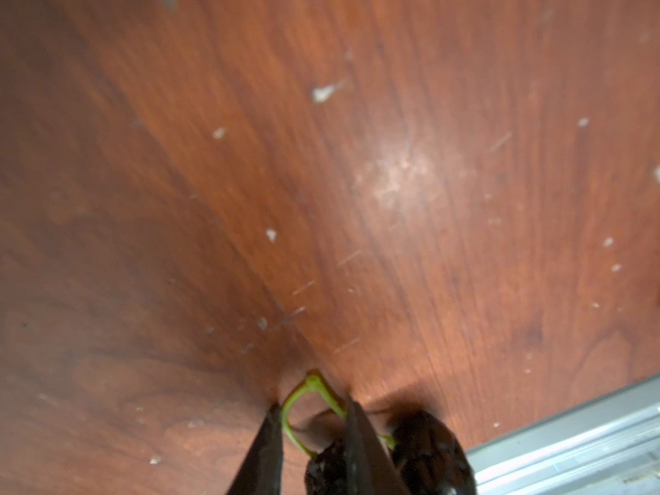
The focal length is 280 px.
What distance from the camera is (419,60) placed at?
5.1cm

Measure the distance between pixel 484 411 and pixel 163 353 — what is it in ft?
0.40

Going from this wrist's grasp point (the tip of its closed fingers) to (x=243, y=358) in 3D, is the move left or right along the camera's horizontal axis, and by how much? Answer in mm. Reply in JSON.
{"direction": "left", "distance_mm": 19}

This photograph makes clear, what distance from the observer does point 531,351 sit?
0.10m

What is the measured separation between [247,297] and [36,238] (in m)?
0.04

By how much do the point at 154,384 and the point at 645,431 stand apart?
9.56 inches

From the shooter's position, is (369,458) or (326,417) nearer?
(369,458)

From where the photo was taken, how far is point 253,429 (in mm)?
93

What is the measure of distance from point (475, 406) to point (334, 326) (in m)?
0.08

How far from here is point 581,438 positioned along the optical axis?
0.15 m

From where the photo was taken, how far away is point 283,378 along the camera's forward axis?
0.273 feet

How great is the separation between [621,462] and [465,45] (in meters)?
0.25

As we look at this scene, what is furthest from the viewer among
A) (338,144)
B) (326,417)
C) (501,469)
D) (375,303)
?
(501,469)

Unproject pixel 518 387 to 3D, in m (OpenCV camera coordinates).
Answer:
(0.074, 0.052, 0.112)

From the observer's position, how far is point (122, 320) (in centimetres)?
6.3

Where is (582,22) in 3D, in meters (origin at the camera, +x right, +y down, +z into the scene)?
(0.045, -0.038, 0.054)

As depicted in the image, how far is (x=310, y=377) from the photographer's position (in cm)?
8.5

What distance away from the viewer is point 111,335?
0.212 ft

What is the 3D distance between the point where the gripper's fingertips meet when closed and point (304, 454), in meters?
0.03

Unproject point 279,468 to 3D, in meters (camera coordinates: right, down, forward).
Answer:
(-0.015, 0.061, 0.079)

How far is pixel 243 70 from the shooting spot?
4.6cm

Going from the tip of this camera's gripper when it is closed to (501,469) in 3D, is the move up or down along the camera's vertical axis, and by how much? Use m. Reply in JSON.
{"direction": "down", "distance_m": 0.061}

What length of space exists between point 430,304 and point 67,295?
8.9cm

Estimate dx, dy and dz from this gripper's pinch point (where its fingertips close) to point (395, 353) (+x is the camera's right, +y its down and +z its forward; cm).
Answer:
(2.6, -2.3, -0.5)

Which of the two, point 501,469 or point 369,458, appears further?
point 501,469

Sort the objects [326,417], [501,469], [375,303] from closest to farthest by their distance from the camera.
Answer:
[375,303], [326,417], [501,469]
